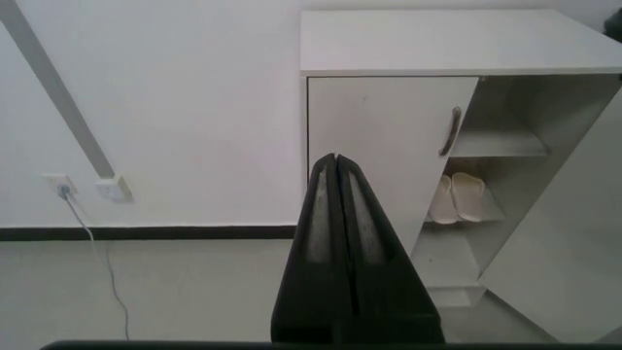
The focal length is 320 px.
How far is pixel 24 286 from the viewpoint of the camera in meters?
1.104

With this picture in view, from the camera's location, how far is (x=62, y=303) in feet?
3.481

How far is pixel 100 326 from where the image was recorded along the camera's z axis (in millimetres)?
1013

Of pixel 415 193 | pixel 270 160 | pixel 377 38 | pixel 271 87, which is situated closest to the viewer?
pixel 377 38

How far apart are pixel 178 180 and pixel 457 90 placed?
0.847 meters

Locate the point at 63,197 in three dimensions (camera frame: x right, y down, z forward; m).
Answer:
(-0.809, 0.059, 1.048)

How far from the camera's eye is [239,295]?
1080mm

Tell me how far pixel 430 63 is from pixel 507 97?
0.494 metres

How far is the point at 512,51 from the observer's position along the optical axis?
1.663 ft

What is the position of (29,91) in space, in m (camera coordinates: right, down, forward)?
(-0.705, -0.222, 0.803)

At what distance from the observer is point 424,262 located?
1002 mm

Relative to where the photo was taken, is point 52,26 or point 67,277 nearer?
point 52,26

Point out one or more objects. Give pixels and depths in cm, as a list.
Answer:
- slim handle (452, 130): 53.2 cm
- pale slippers (457, 197): 87.3 cm

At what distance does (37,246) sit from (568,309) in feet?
5.638

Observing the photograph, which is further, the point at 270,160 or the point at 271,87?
the point at 270,160

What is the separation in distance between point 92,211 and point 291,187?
71.1 centimetres

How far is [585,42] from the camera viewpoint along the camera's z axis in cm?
53.7

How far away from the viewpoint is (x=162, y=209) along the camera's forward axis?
1116 mm
